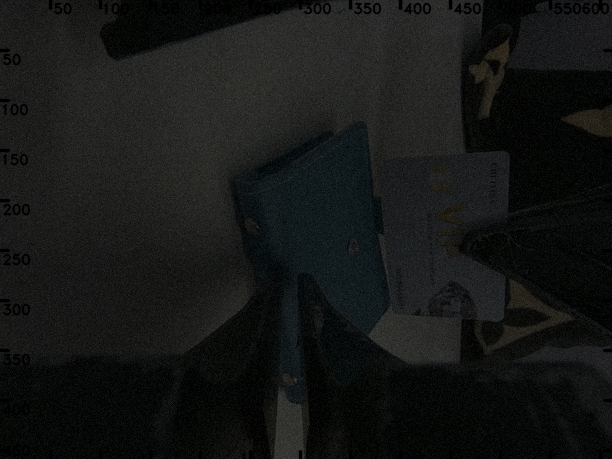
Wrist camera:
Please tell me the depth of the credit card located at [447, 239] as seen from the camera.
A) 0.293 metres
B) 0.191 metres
B
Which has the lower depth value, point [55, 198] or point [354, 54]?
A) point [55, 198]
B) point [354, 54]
A
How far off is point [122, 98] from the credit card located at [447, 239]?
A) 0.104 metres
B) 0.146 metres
B
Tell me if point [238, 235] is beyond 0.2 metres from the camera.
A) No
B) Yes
A
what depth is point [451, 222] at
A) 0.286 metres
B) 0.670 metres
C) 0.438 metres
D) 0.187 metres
D
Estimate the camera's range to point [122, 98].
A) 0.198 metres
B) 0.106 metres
B
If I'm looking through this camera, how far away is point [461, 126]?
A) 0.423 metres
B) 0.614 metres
A
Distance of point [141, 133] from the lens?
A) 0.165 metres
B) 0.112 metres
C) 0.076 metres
B
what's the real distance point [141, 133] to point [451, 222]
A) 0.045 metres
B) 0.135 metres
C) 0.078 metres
B
